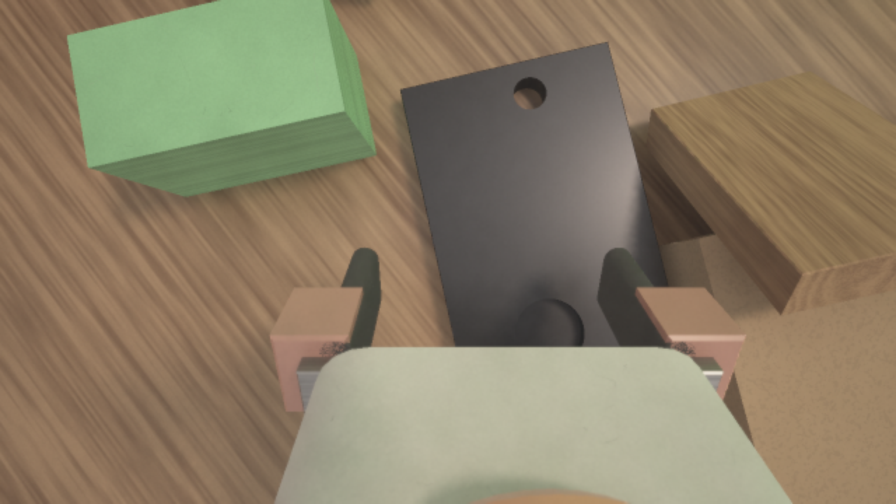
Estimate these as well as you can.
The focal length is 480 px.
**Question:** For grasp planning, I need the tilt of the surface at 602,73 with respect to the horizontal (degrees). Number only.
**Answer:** 0

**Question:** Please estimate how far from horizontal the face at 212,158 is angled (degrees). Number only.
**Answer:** 90

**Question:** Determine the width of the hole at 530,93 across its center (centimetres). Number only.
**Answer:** 1.4

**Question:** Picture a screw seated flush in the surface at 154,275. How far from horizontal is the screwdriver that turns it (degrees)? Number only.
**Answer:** 90

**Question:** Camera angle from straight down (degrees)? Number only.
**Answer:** 4

